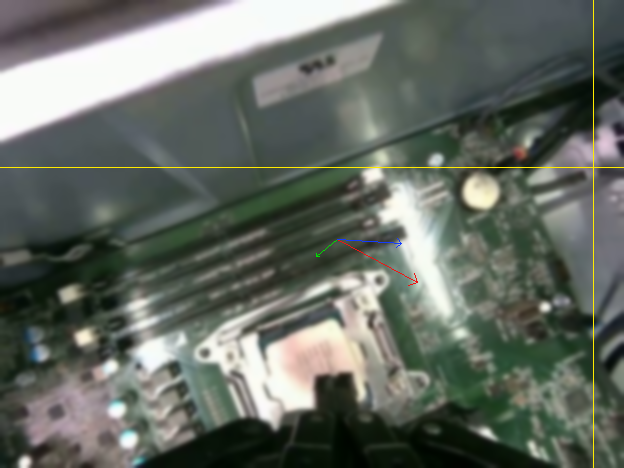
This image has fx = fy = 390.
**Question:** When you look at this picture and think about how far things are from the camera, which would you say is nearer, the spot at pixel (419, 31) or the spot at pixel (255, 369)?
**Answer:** the spot at pixel (419, 31)

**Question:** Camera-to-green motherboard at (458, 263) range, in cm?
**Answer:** 20.4 cm

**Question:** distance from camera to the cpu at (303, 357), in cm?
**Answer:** 18.7 cm

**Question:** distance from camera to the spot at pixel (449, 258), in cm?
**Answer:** 20.4 cm

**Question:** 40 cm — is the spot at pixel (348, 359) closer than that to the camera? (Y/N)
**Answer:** Y

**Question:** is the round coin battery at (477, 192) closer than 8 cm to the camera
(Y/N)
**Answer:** N

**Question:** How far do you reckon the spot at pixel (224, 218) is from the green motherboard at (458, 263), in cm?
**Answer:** 12.4 cm

